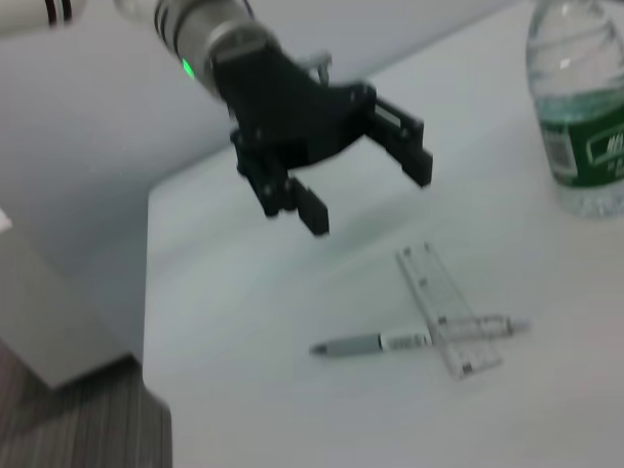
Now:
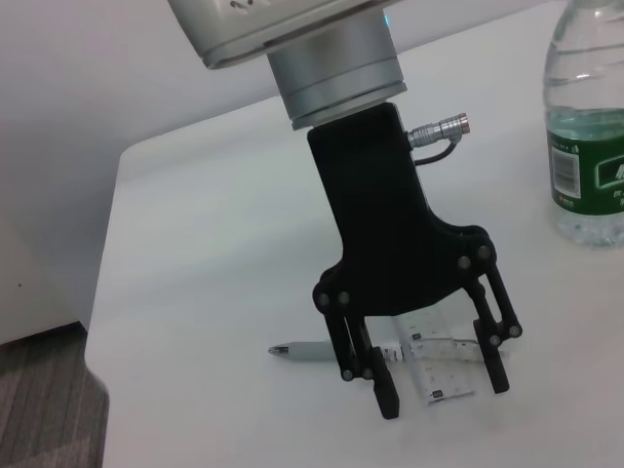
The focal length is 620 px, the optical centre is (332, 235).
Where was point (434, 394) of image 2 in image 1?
[464, 369]
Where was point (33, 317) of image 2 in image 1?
[83, 356]
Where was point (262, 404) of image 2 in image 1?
[311, 399]
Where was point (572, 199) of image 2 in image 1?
[570, 177]
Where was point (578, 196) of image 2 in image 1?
[575, 173]
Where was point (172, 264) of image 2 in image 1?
[213, 285]
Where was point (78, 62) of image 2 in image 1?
[101, 111]
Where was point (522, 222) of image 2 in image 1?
[529, 203]
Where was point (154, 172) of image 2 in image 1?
[183, 203]
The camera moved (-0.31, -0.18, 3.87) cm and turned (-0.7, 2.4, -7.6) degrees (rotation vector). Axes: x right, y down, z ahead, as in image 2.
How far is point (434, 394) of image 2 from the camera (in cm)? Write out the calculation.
Match in image 1: (464, 369)
Lens distortion: small
With the camera's turn undone = (464, 369) rotated by (0.7, -2.4, 7.6) degrees = (419, 375)
Shift in y = 375 - 394 = -19 px
Pixels from centre = 375 - 235 = 140 px
Depth = (focal length * move down - pixels from centre * move ahead) / shift = (620 * (-0.18) - 140 * 3.87) / (-19) = (-111.6 - 541.8) / (-19) = -653.4 / (-19) = 34.4 cm
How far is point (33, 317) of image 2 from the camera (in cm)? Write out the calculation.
Match in image 1: (83, 356)
Lens distortion: small
With the camera's turn undone = (83, 356) rotated by (0.7, -2.4, 7.6) degrees = (39, 314)
Shift in x = 39 - 33 = 6 px, too small to triangulate
Estimated depth ≈ 177.4 cm
